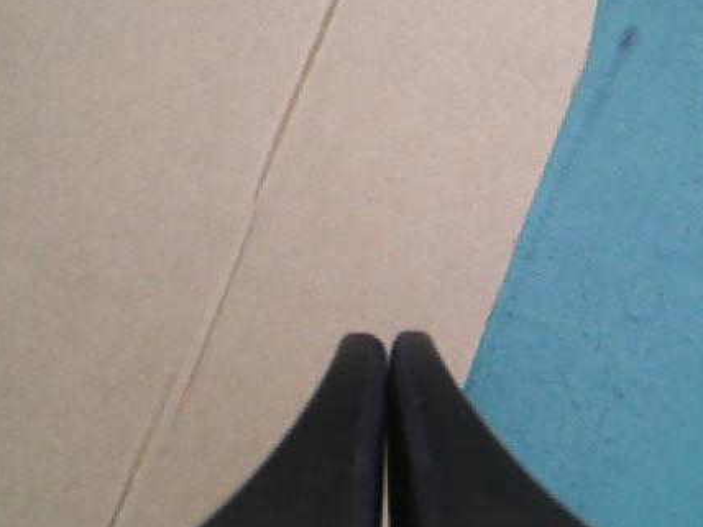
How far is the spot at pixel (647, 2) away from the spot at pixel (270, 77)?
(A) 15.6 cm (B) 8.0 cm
(A) 15.6 cm
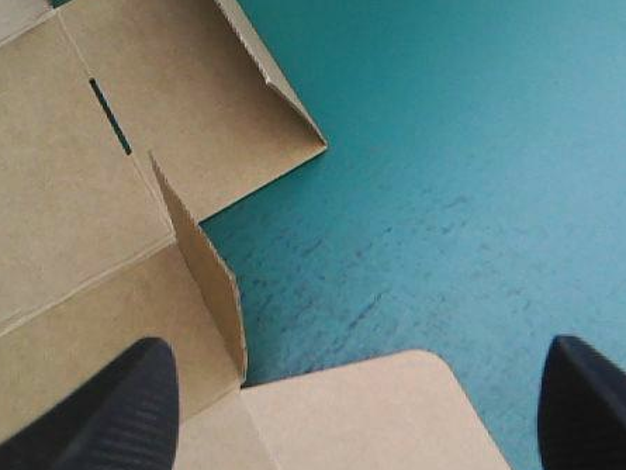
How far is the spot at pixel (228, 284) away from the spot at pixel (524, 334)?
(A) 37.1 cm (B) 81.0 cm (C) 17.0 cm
(C) 17.0 cm
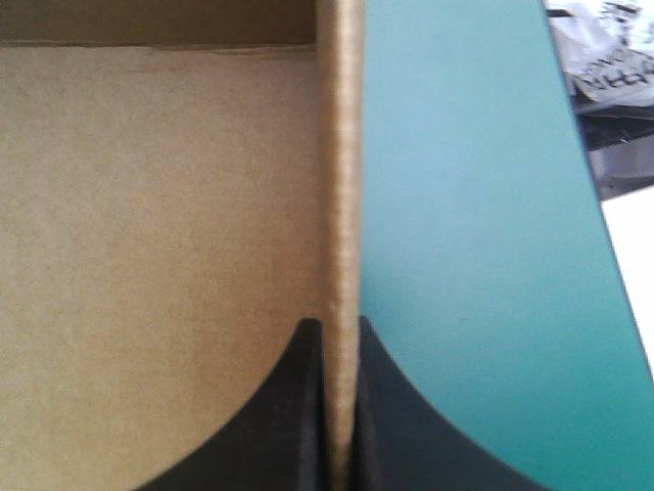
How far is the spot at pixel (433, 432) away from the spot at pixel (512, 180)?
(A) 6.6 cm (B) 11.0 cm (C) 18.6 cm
(C) 18.6 cm
